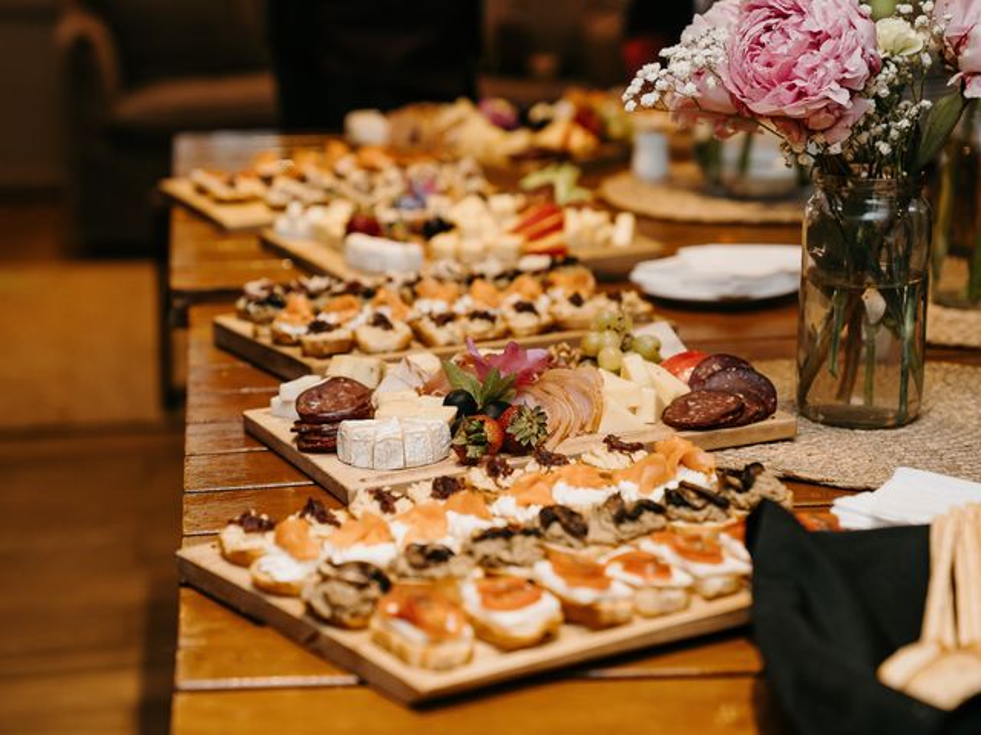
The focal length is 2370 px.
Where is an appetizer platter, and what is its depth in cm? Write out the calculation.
Position in the image: (500, 565)
Edge pixels: (192, 584), (790, 501)
Span in pixels = sqrt((790 - 192)^2 + (584 - 501)^2) = 604 px
Physical span: about 38.0 cm
Distance from the camera = focal length * physical span / span in pixels = 2370 * 38.0 / 604 = 149.1 cm
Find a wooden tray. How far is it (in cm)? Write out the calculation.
Position in the image: (463, 676)
Edge pixels: (183, 579), (739, 625)
Span in pixels = sqrt((739 - 183)^2 + (625 - 579)^2) = 558 px
Physical span: about 34.0 cm
Distance from the camera = focal length * physical span / span in pixels = 2370 * 34.0 / 558 = 144.4 cm
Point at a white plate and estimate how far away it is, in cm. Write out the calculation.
Position in the image: (722, 273)
Edge pixels: (630, 279), (799, 268)
Span in pixels = sqrt((799 - 630)^2 + (279 - 268)^2) = 169 px
Physical span: about 16.8 cm
Distance from the camera = focal length * physical span / span in pixels = 2370 * 16.8 / 169 = 235.6 cm
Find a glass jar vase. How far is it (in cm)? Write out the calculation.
Position in the image: (862, 300)
Edge pixels: (856, 426), (871, 181)
Span in pixels = sqrt((871 - 856)^2 + (426 - 181)^2) = 245 px
Physical span: about 19.0 cm
Distance from the camera = focal length * physical span / span in pixels = 2370 * 19.0 / 245 = 183.8 cm
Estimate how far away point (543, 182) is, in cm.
281.3
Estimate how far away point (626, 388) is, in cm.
182.4
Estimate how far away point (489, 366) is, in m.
1.79
